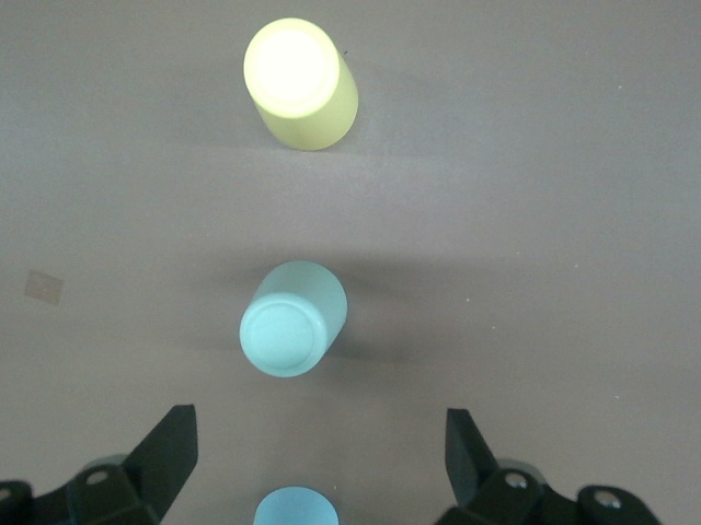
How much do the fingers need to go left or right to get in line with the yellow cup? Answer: Left by 1.9cm.
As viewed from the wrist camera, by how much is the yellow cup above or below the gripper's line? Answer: Up by 15.4cm.
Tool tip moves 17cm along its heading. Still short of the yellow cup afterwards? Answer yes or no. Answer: No.
